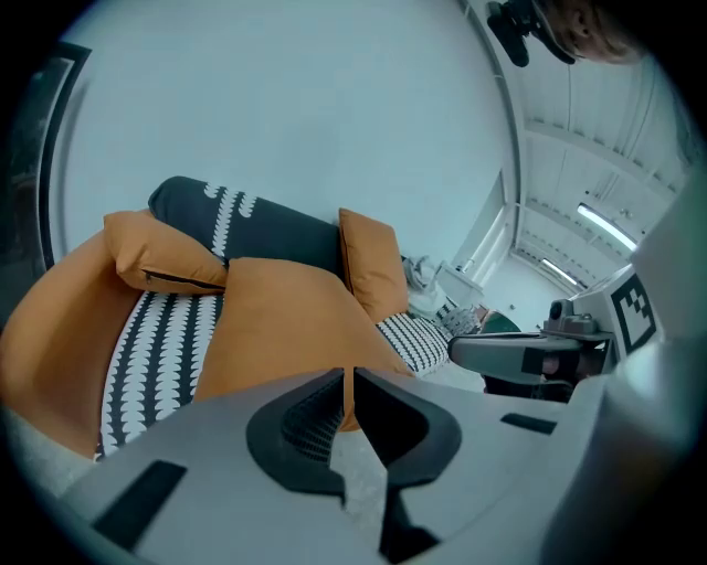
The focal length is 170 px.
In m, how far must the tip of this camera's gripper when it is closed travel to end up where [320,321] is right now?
0.181

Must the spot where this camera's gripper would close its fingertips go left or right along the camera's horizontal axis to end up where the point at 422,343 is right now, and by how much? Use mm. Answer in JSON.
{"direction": "right", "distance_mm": 330}

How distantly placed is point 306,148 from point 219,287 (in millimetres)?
573

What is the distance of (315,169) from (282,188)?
0.501 feet

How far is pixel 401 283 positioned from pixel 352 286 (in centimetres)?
26.0

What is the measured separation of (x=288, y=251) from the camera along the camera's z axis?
61.3cm

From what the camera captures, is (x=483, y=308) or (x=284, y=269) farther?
(x=483, y=308)

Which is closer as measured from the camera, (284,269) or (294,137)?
(284,269)

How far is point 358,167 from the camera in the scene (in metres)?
0.666

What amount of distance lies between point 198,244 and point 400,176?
94.3 centimetres

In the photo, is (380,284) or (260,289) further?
(380,284)

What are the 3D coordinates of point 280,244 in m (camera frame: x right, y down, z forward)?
(-0.269, -0.150, 0.586)

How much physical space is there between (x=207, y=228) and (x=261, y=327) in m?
0.445

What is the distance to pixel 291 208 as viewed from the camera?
61.6cm

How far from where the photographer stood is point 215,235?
44.0 cm

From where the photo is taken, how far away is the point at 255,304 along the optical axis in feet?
0.868

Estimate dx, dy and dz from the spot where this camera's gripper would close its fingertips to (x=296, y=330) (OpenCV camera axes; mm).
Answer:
(-94, 17, 135)

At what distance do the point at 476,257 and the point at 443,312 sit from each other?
2.349m

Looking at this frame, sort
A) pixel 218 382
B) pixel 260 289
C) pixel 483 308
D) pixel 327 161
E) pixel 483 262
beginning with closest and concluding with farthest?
1. pixel 218 382
2. pixel 260 289
3. pixel 327 161
4. pixel 483 262
5. pixel 483 308

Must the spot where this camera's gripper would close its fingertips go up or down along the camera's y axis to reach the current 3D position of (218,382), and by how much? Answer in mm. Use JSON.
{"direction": "down", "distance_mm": 56}

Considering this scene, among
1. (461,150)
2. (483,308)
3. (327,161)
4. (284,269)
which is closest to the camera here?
(284,269)

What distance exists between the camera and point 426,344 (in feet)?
2.514

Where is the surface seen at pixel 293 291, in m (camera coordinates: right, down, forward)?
(-0.117, 0.014, 0.320)

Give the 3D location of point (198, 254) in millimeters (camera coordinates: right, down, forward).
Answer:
(-360, -71, 308)

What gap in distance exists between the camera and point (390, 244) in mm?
818

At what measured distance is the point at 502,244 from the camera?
3.269 meters

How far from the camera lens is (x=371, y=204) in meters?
0.814
